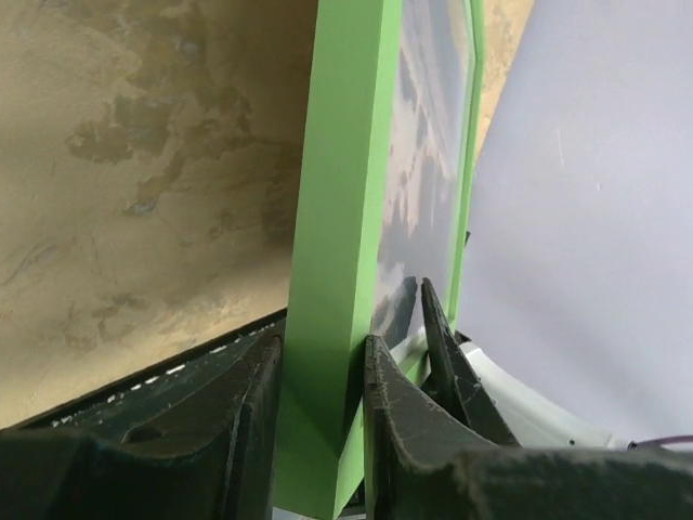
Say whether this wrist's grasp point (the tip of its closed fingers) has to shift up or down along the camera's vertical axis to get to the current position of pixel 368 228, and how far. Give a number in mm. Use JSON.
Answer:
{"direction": "up", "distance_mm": 35}

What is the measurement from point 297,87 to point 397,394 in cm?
31.5

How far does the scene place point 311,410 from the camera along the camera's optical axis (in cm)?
12.9

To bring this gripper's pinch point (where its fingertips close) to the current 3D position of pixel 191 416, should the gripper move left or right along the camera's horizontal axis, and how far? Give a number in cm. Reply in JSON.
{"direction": "left", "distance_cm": 2.0}

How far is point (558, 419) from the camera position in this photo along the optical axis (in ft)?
1.55

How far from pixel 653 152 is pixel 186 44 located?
0.64 metres

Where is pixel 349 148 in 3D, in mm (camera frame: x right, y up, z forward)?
(1, 30, 127)

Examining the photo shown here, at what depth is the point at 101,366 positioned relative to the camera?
334 millimetres

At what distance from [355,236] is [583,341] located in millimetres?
759

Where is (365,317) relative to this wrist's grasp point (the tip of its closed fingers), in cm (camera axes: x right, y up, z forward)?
(1.3, 0.9, -1.3)

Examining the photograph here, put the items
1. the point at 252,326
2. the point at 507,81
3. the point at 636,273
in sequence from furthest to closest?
the point at 507,81 → the point at 636,273 → the point at 252,326

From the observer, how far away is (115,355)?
33.8cm

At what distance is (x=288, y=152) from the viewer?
1.263 ft

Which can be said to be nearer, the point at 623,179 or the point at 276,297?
the point at 276,297

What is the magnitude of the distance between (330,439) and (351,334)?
0.03 meters

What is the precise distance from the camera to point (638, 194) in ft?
2.19

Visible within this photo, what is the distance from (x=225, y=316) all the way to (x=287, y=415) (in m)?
0.30

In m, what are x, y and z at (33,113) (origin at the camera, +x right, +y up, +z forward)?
(-0.155, 0.072, 0.229)

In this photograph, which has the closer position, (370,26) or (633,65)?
(370,26)

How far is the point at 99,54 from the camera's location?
240mm

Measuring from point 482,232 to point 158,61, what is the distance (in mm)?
666

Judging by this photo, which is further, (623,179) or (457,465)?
(623,179)

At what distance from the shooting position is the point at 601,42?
2.146 feet

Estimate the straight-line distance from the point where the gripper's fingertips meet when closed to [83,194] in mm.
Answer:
197

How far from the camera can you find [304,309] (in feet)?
0.42

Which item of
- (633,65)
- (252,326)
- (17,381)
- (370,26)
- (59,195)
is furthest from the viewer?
(633,65)

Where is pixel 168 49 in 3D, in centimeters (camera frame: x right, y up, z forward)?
(-10.3, 12.1, 26.7)
